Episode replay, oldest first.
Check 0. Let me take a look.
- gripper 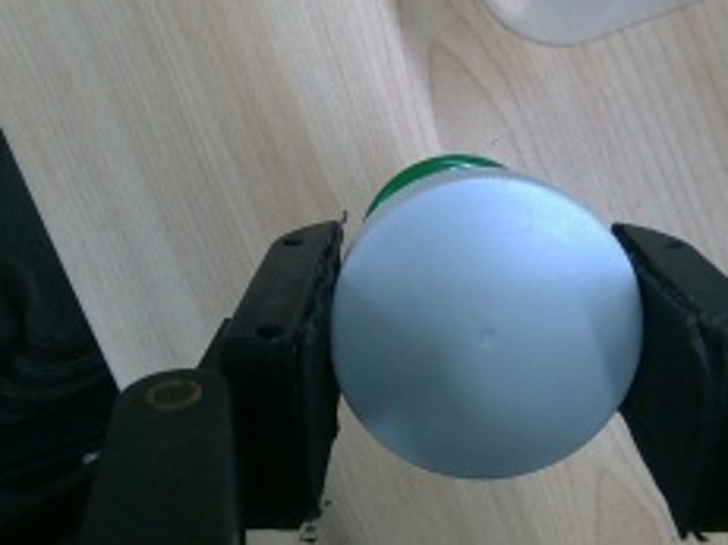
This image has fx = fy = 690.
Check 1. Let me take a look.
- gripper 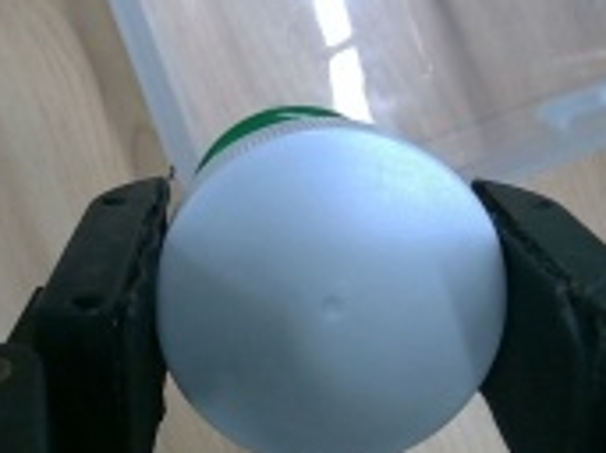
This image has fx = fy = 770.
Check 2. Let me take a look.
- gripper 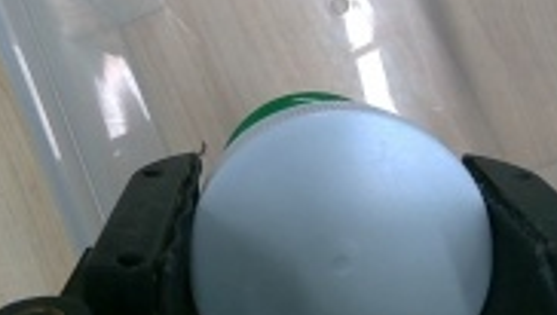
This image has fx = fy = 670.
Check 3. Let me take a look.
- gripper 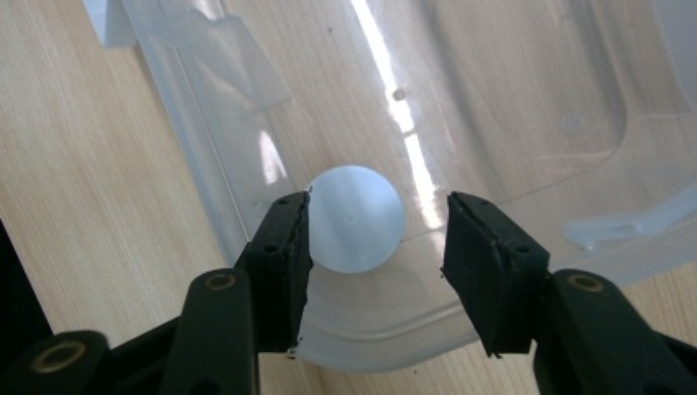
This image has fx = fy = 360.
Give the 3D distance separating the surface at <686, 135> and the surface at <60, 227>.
0.335 metres.
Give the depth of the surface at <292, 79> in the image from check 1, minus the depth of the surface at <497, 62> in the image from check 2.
0.057 metres.
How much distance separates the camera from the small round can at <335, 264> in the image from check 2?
0.084 metres.
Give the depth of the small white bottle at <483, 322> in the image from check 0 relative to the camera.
0.083 metres.
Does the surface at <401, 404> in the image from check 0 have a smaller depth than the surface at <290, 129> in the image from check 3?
Yes.
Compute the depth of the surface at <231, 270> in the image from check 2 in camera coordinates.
0.084 metres.
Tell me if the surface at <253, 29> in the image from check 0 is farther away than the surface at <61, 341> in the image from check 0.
No.
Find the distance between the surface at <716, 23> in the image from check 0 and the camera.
0.202 metres.
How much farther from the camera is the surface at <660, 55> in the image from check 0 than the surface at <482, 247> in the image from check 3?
0.122 metres.
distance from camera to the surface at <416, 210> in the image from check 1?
0.085 metres.
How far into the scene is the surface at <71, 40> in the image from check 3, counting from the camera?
0.184 metres.
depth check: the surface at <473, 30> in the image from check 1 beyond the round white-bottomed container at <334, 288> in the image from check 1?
Yes.
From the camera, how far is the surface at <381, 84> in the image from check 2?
0.215 metres.
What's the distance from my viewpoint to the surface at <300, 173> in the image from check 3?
0.187 metres.
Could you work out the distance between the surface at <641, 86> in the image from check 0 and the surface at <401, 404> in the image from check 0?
0.164 metres.
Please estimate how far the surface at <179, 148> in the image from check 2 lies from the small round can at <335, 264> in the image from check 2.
0.137 metres.
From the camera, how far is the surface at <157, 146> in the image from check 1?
0.270 metres.
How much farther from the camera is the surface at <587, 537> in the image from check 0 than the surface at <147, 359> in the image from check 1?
0.145 metres.
